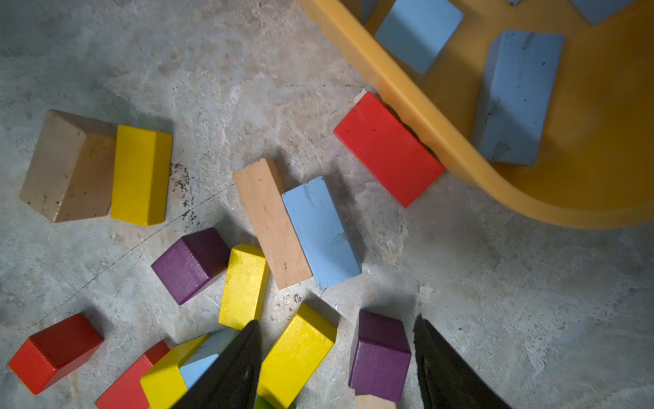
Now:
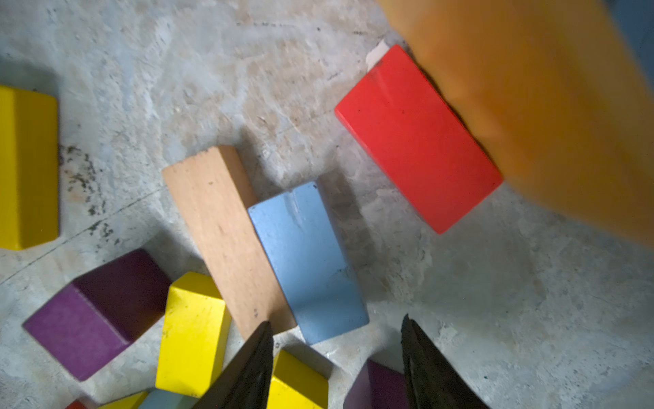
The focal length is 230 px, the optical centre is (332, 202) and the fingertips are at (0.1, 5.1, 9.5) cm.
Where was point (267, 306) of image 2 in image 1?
[293, 261]
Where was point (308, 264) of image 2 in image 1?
[318, 230]
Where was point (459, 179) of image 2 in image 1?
[414, 170]
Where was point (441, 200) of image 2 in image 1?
[404, 185]
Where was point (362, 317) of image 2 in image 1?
[357, 269]
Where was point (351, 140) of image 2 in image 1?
[346, 150]
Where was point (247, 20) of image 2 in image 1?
[282, 84]
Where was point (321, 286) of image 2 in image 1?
[327, 245]
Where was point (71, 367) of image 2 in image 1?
[175, 295]
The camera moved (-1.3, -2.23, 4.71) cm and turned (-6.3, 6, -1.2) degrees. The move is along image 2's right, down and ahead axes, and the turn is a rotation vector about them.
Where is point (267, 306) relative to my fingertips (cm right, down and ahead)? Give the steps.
In image 1: (293, 261)
Lens distortion: small
Corrected for the turn = (293, 261) rotated by (6.3, -6, 1.2) degrees = (268, 235)
Disparity in y = 235 - 306 = -71 px
Pixels from centre = 235 - 202 = 33 px
Depth = (focal length * move down - pixels from centre * move ahead) / disparity = (230 * (-2.23) - 33 * 4.71) / (-71) = (-512.9 - 155.43) / (-71) = -668.33 / (-71) = 9.4 cm
Right of the camera: about -2.7 cm
Down from the camera: about 4.0 cm
Offset = (right, down, depth) - fingertips = (-2.7, 4.0, 9.4) - (0.1, 5.1, 9.5) = (-2.8, -1.1, -0.1) cm
Would closing now pinch that exact spot? maybe
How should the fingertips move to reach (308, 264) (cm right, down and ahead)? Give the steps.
In image 1: (318, 230)
Lens distortion: small
Corrected for the turn = (318, 230) rotated by (6.3, -6, 1.2) degrees = (293, 204)
Disparity in y = 204 - 264 = -60 px
Pixels from centre = 204 - 202 = 2 px
Depth = (focal length * move down - pixels from centre * move ahead) / disparity = (230 * (-2.23) - 2 * 4.71) / (-60) = (-512.9 - 9.42) / (-60) = -522.32 / (-60) = 8.7 cm
Right of the camera = (x - centre x) * depth / focal length = (308 - 332) * 8.7 / 230 = -0.9 cm
Down from the camera = (y - centre y) * depth / focal length = (264 - 202) * 8.7 / 230 = 2.3 cm
Offset = (right, down, depth) - fingertips = (-0.9, 2.3, 8.7) - (0.1, 5.1, 9.5) = (-1.0, -2.8, -0.8) cm
Would closing now pinch that exact spot? no
